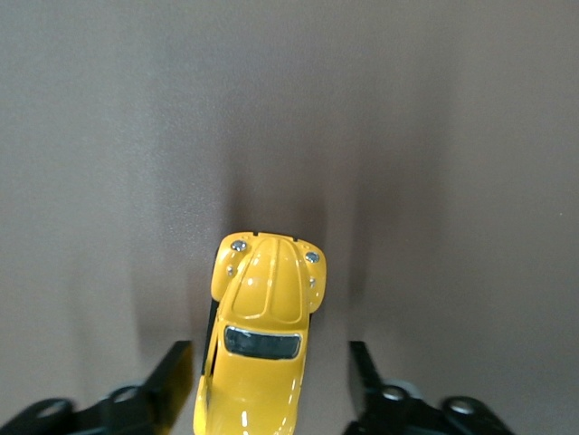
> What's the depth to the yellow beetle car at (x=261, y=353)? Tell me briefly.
The camera sees the yellow beetle car at (x=261, y=353) at a depth of 13.4 cm.
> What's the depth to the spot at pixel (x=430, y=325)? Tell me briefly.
The camera sees the spot at pixel (x=430, y=325) at a depth of 17.6 cm.
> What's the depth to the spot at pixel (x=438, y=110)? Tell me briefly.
The camera sees the spot at pixel (x=438, y=110) at a depth of 16.0 cm.
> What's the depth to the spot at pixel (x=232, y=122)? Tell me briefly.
The camera sees the spot at pixel (x=232, y=122) at a depth of 15.2 cm.
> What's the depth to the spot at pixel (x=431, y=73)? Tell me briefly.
The camera sees the spot at pixel (x=431, y=73) at a depth of 15.7 cm.
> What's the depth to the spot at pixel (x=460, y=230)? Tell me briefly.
The camera sees the spot at pixel (x=460, y=230) at a depth of 17.0 cm.
